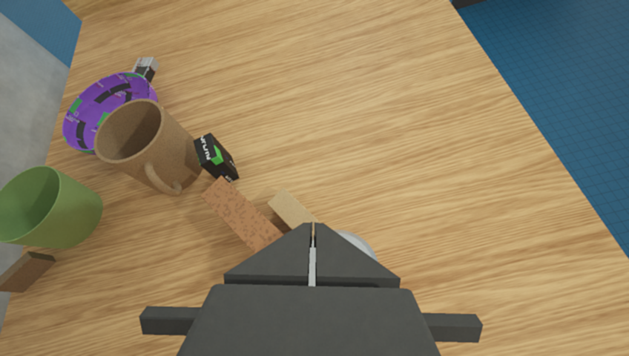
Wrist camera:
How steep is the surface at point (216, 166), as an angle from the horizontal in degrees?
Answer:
90°
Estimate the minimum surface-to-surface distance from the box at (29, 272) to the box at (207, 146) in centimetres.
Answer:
27.0 cm
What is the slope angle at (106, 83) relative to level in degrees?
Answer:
83°
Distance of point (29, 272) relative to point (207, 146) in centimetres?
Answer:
31.2 cm
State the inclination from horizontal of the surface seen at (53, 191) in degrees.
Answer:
83°
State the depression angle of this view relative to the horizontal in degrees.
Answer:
63°
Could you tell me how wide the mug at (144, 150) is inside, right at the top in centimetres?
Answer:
9.1 cm
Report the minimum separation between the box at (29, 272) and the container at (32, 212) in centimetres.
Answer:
0.7 cm
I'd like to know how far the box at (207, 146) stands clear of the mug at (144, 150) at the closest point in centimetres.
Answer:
2.1 cm
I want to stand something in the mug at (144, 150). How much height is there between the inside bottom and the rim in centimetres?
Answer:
9.6 cm
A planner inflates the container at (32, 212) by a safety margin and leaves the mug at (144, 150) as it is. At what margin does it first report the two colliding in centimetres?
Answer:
7.2 cm
